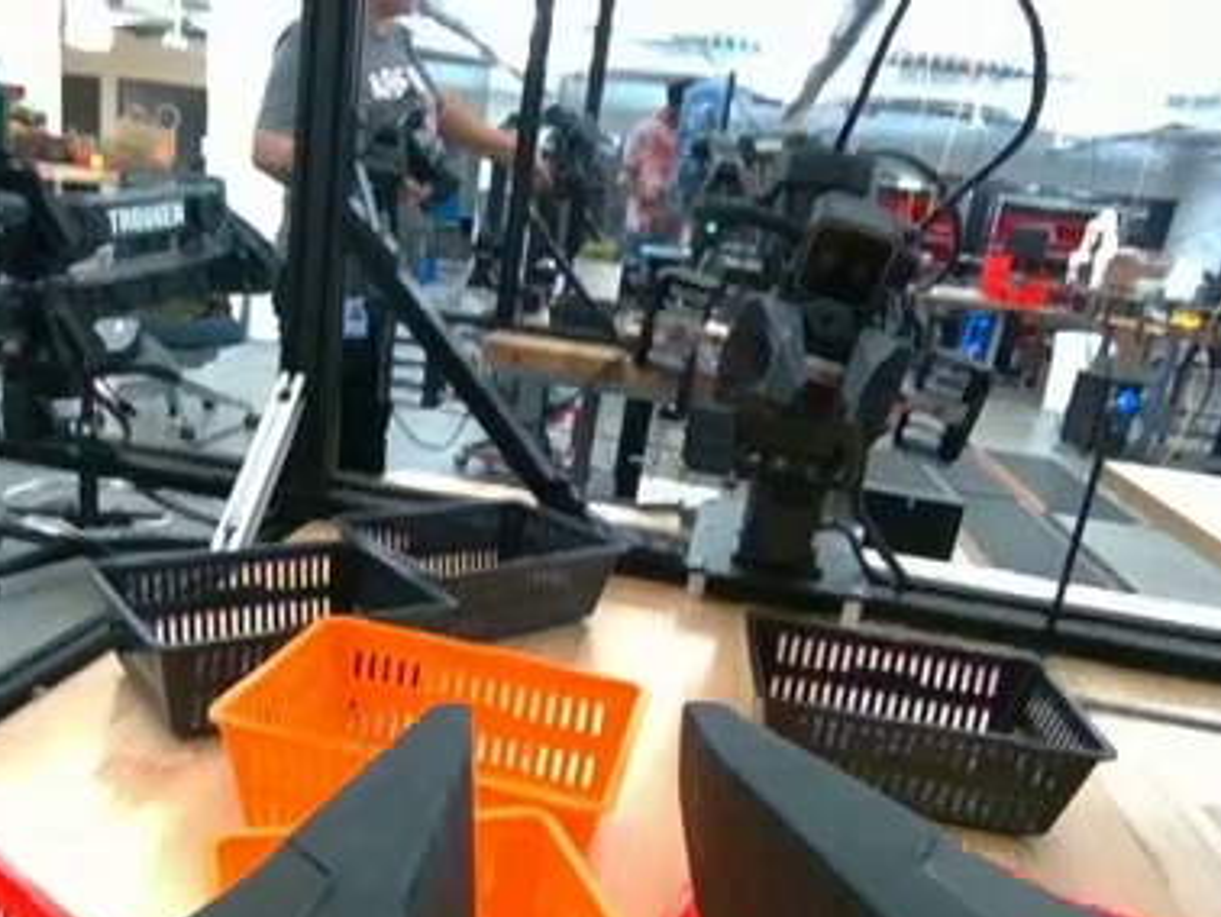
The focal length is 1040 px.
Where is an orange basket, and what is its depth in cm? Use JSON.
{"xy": [321, 708], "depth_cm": 47.2}
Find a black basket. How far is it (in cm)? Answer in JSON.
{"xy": [1002, 770], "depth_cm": 46.2}
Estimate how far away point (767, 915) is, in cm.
8.4
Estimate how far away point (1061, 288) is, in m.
5.033
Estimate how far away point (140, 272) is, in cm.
94.5
